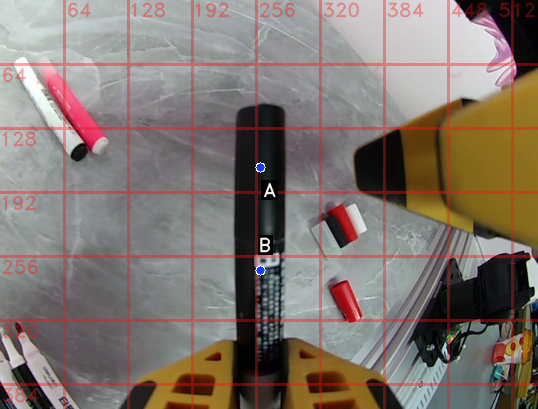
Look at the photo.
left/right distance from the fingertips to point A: Left by 3 millimeters
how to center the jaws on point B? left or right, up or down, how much Left by 3 millimeters, then up by 35 millimeters
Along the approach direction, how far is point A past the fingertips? Approximately 14 millimeters
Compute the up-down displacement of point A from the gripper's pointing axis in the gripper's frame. Up by 60 millimeters
